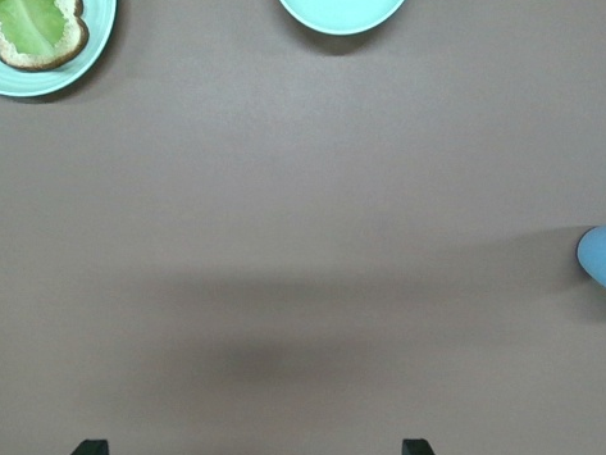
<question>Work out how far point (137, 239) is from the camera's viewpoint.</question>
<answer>53.0 cm</answer>
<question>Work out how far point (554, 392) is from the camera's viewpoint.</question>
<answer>56.5 cm</answer>
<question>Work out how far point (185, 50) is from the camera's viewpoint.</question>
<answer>50.6 cm</answer>
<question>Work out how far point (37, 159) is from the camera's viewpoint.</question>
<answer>51.7 cm</answer>
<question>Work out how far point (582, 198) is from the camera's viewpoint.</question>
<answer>53.5 cm</answer>
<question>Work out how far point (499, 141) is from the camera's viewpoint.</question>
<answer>52.5 cm</answer>
